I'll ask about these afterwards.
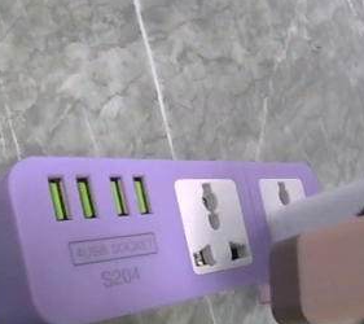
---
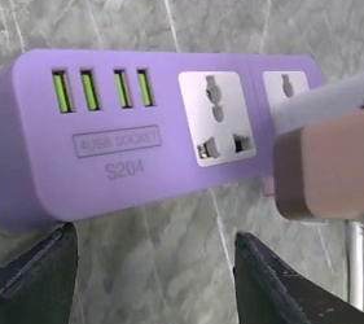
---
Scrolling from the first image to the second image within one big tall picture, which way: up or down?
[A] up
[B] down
B

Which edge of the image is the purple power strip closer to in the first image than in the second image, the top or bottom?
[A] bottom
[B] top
A

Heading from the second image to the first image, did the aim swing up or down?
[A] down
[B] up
B

